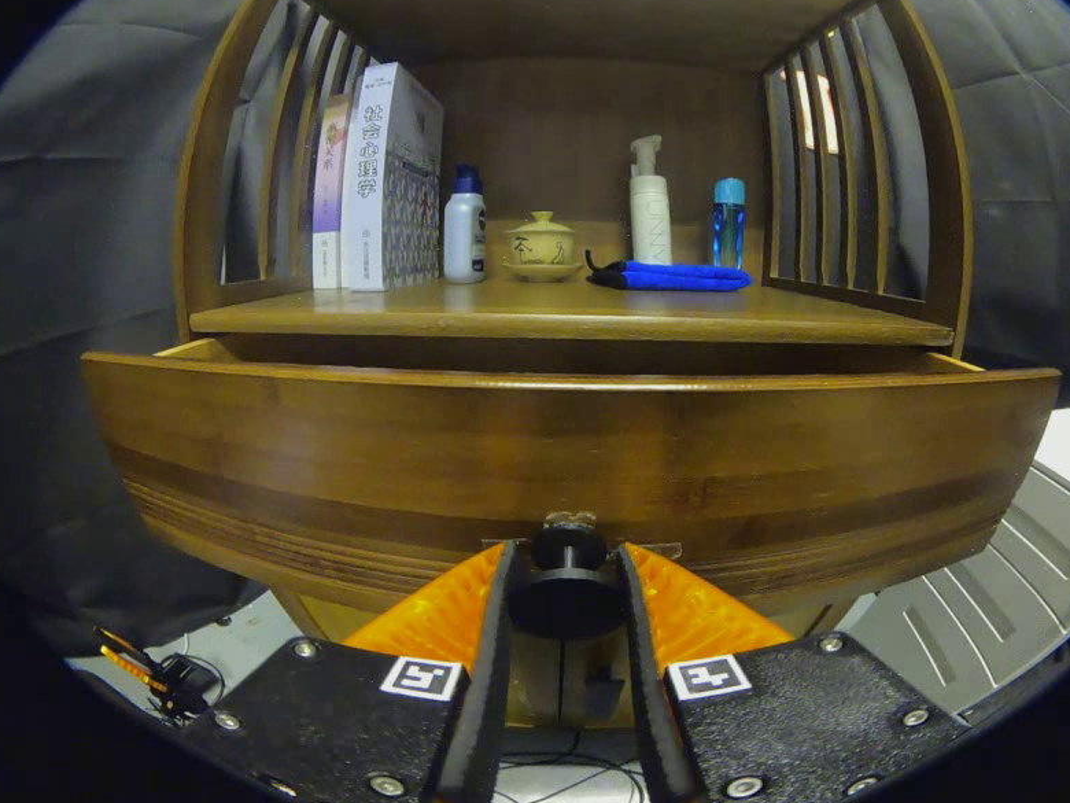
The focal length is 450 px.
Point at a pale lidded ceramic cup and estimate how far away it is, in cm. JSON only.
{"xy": [539, 245], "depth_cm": 42.7}
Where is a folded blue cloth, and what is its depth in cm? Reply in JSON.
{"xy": [674, 277], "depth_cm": 38.9}
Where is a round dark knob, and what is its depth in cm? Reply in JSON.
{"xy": [568, 589], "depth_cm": 11.4}
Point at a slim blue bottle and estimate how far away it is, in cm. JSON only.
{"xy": [727, 223], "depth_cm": 45.0}
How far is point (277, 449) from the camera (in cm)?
14.4
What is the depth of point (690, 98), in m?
0.488
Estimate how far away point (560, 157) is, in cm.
51.4
